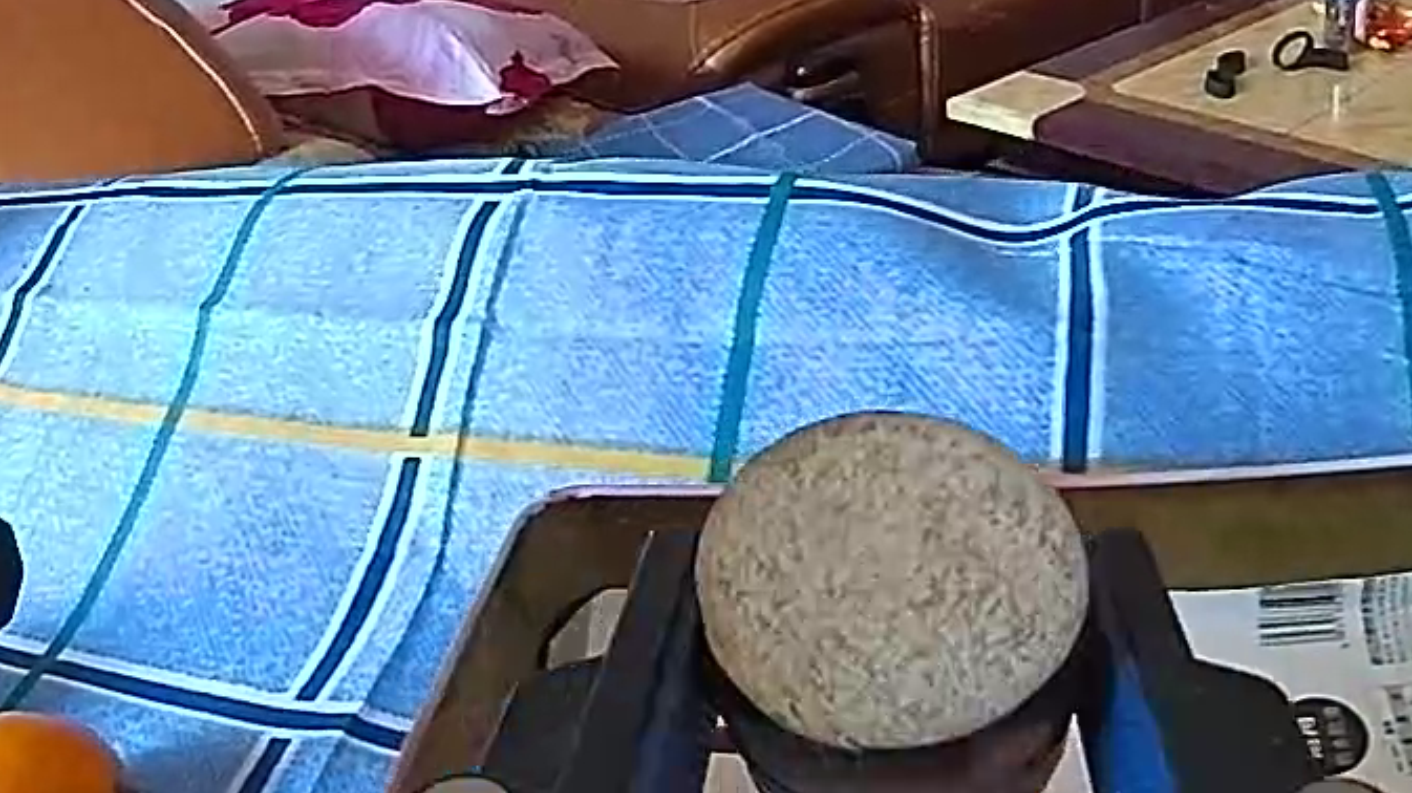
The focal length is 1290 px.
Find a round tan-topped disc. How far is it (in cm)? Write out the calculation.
Pixel: (888, 569)
Opposite edges: (697, 582), (1085, 582)
Span in the image = 1085 - 697 = 388 px
True span ≈ 3.2 cm
Distance = focal length × true span / span in the image = 1290 × 3.2 / 388 = 10.6 cm
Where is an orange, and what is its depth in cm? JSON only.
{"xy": [26, 787], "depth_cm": 18.5}
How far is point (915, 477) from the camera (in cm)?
10.8
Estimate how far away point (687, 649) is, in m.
0.10
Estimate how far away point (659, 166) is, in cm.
34.3
